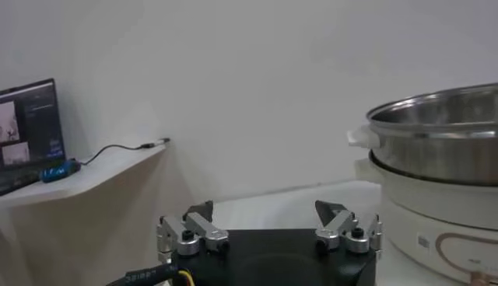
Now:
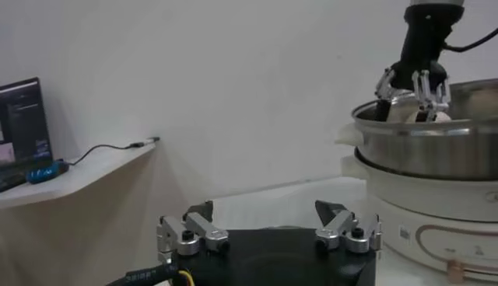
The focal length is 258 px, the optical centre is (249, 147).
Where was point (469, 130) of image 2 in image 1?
[494, 132]
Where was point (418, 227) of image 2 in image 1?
[438, 235]
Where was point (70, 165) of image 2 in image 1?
[82, 165]
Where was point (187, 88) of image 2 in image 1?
[197, 90]
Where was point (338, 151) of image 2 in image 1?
[350, 154]
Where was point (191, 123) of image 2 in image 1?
[202, 125]
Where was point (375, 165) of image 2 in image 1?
[391, 168]
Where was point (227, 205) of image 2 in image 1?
[234, 207]
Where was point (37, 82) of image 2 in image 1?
[53, 83]
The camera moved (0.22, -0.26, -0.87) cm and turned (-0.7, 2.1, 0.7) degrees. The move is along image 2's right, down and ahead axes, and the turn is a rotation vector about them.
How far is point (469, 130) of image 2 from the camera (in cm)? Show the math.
In image 1: (494, 132)
Lens distortion: small
Without the rotation = (494, 132) rotated by (0.7, -2.1, -0.7) degrees = (477, 127)
Shift in x = 477 - 469 = 8 px, too small to triangulate
Depth ~ 27.8 cm
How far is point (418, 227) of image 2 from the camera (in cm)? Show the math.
In image 1: (438, 235)
Lens distortion: small
Without the rotation = (438, 235) rotated by (0.7, -2.1, -0.7) degrees = (424, 227)
Shift in x = 424 - 418 = 6 px, too small to triangulate
Depth ~ 34.4 cm
